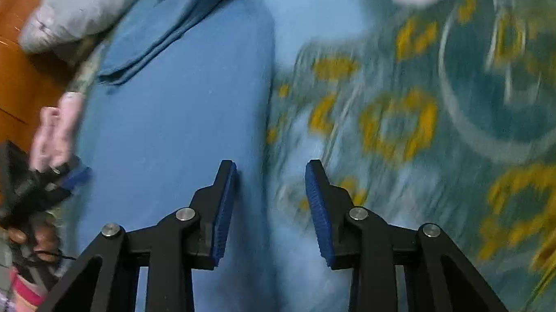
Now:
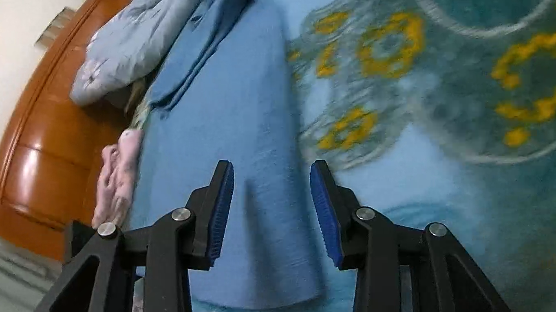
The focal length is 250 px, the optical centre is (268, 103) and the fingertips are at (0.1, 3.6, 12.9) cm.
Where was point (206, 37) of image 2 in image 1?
[175, 17]
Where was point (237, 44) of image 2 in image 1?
[212, 40]
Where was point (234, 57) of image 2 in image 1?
[205, 53]
